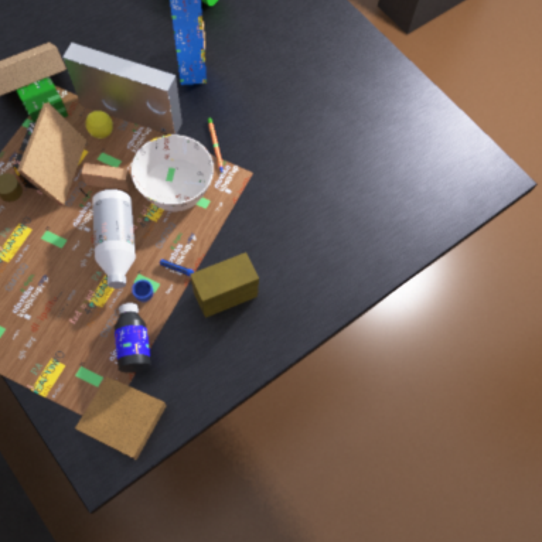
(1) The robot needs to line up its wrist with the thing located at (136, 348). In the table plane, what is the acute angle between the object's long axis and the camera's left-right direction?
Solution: 80 deg
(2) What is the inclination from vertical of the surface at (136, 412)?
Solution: 76 deg
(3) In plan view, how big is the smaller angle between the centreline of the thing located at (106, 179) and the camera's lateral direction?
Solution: 8 deg
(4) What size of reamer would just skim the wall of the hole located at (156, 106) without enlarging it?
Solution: 37 millimetres
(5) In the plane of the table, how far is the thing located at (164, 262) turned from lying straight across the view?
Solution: 21 deg
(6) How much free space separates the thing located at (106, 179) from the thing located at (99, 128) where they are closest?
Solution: 71 millimetres
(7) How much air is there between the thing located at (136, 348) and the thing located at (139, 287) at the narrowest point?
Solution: 17 millimetres
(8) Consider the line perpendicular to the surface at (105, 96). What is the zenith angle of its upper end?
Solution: 85 deg
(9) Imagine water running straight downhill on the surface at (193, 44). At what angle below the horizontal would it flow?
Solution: 90 deg
